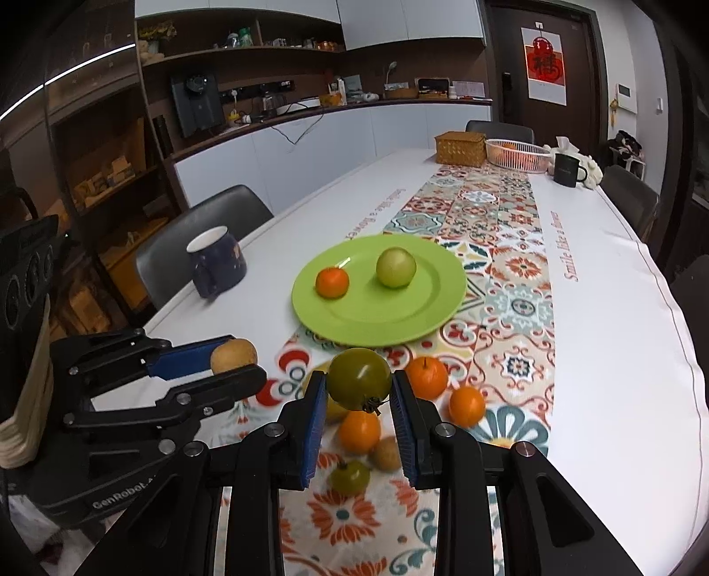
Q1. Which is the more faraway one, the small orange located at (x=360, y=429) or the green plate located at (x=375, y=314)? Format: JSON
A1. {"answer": "green plate"}

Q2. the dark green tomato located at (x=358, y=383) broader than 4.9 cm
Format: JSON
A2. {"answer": false}

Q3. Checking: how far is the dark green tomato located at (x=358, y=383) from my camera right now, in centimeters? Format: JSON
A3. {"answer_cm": 10.5}

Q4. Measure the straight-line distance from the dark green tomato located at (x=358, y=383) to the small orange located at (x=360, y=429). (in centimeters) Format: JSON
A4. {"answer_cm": 10.7}

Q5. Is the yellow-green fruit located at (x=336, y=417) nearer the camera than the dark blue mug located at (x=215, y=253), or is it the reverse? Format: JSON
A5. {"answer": "yellow-green fruit"}

